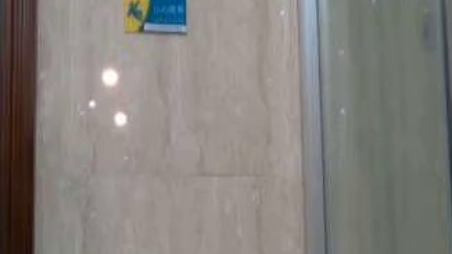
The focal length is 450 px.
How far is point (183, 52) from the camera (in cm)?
88.2
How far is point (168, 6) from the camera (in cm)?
88.5
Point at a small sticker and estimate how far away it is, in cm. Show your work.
Location: (150, 11)
Edges: (124, 11), (186, 11)
Size in pixels = 186 - 124 = 62 px
Physical size ~ 12.1 cm
Distance = focal length * physical size / size in pixels = 450 * 12.1 / 62 = 87.8 cm
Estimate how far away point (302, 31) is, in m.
0.901
